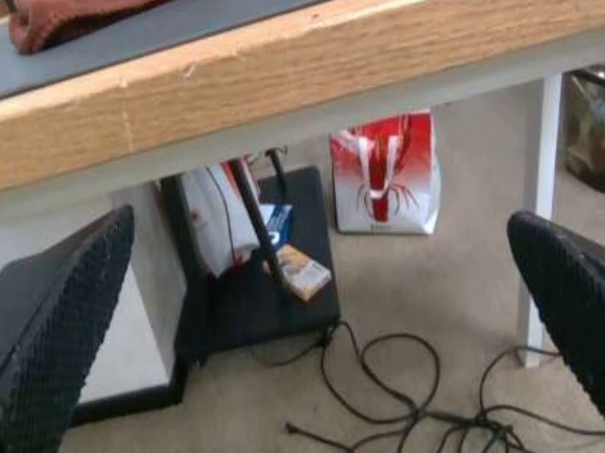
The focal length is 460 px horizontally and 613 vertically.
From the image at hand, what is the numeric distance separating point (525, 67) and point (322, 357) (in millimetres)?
1031

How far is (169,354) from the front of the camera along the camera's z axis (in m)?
1.165

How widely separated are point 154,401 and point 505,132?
139.3cm

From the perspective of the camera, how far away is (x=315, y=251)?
1.345 meters

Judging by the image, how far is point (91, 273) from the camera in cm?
9.5

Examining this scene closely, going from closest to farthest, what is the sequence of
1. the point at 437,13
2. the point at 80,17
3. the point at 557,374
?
the point at 437,13, the point at 80,17, the point at 557,374

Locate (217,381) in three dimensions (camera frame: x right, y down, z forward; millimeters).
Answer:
(-217, 298, 1182)

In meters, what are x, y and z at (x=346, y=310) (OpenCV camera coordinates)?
(0.120, 0.171, 1.257)

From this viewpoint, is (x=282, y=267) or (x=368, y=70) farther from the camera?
(x=282, y=267)

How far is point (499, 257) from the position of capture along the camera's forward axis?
1275mm

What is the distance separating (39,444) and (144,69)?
0.392ft

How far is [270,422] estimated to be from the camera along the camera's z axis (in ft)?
3.474

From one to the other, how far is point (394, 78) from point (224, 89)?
6.3 centimetres

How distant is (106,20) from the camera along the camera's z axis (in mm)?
275

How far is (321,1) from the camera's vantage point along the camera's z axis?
0.187 m

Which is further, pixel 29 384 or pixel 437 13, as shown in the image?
pixel 437 13

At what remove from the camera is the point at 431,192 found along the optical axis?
1389mm

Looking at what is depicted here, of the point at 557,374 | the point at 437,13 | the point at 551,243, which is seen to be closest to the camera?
the point at 551,243

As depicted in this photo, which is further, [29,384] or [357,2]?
[357,2]

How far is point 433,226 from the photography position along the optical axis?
4.707ft

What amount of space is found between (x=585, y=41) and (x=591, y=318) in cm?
11.0

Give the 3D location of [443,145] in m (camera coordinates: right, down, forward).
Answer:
(0.535, -0.232, 1.753)

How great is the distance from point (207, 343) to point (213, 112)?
41.95 inches
